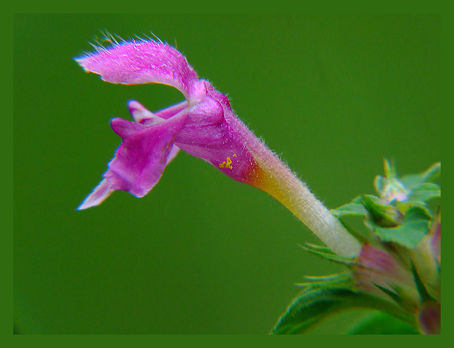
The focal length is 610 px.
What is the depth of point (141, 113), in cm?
3.8
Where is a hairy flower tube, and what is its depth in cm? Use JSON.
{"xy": [195, 138], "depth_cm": 3.5}
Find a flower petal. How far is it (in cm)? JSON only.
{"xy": [142, 66], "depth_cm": 3.5}
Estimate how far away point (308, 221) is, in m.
0.037
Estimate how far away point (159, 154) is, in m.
0.034
